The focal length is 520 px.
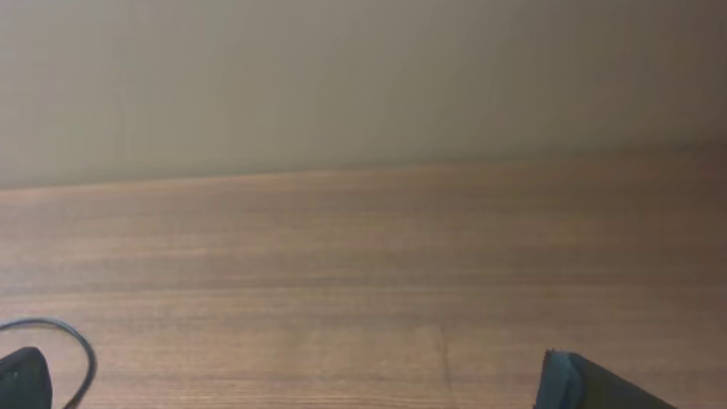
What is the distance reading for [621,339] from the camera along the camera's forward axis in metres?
0.365

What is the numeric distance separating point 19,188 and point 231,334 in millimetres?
444

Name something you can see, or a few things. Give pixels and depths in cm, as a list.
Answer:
- plain beige wall (307,29): 56.2 cm

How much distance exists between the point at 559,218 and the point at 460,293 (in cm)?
15.6

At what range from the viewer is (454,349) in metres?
0.359

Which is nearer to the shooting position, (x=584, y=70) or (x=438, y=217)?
(x=438, y=217)

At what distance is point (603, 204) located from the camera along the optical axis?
0.527 metres

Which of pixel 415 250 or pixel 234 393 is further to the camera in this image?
pixel 415 250

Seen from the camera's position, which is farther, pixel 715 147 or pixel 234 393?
pixel 715 147

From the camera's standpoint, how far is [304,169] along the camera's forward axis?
2.101 ft

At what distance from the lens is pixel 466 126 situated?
2.059ft

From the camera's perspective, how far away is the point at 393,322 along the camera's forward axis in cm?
38.4

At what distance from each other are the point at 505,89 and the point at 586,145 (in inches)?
4.96

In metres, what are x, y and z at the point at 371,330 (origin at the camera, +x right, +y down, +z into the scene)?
(0.005, 0.090, 0.376)

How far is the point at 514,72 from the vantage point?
1.969 feet

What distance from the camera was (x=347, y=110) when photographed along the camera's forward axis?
610mm

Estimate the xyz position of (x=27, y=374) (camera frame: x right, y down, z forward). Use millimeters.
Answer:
(-56, 29, 81)

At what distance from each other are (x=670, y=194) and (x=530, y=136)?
158mm
